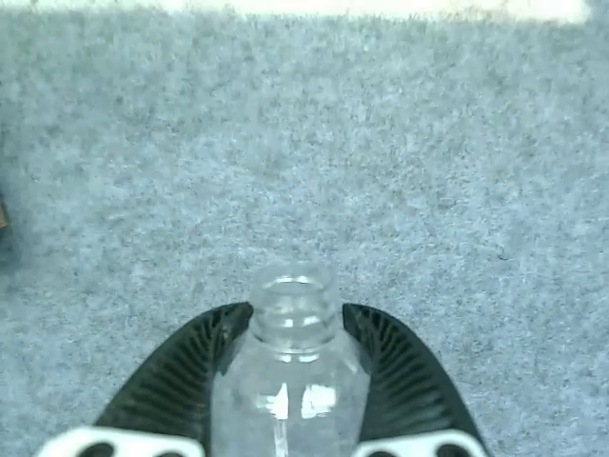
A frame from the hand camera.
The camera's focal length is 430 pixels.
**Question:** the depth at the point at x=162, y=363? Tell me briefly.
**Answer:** About 87 millimeters from the camera.

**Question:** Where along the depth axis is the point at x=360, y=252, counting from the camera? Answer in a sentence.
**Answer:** It's 198 millimeters away.

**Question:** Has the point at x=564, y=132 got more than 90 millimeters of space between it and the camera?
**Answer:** yep

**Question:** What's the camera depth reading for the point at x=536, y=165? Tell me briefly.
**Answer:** Approximately 190 millimeters.

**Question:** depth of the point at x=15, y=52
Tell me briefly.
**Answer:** Roughly 171 millimeters.

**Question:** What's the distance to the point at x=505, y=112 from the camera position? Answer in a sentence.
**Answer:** I'd estimate 183 millimeters.

